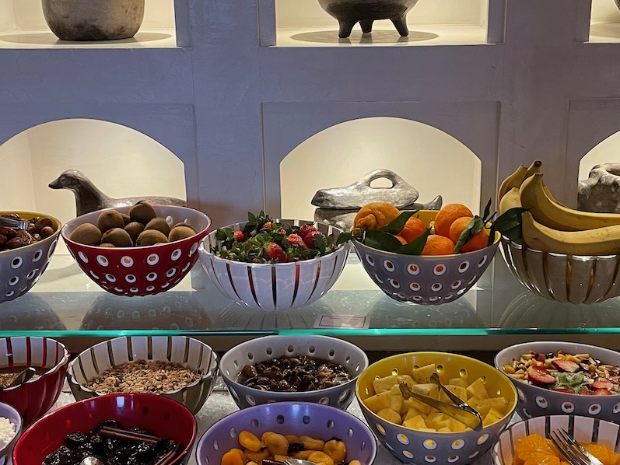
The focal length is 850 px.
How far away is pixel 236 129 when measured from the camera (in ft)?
5.47

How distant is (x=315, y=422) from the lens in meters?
1.32

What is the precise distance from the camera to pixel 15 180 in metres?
2.05

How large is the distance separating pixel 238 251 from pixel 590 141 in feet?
2.58

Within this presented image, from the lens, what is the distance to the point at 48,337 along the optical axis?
1350mm

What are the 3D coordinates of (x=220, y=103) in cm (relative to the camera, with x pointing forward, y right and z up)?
(165, -17, 25)

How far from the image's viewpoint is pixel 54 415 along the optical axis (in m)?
1.32

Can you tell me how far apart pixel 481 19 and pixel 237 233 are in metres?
0.90

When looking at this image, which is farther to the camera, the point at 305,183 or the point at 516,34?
the point at 305,183

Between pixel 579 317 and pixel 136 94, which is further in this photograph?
pixel 136 94

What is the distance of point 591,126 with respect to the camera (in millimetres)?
1648

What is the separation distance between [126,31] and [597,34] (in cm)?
96

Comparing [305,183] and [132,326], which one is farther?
[305,183]

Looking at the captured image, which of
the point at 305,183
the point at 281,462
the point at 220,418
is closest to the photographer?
the point at 281,462

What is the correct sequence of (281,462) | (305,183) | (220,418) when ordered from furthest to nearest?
(305,183), (220,418), (281,462)

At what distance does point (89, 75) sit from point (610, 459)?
1.15 meters

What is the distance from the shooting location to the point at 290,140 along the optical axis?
1.69 meters

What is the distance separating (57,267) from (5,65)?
0.43 metres

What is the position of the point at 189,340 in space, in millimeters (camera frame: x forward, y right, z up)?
(1555, -221, -199)

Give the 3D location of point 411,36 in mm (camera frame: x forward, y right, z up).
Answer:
(1774, 214, 412)

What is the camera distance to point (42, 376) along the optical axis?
56.7 inches

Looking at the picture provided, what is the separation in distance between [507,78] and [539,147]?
0.51ft

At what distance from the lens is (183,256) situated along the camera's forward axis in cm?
136
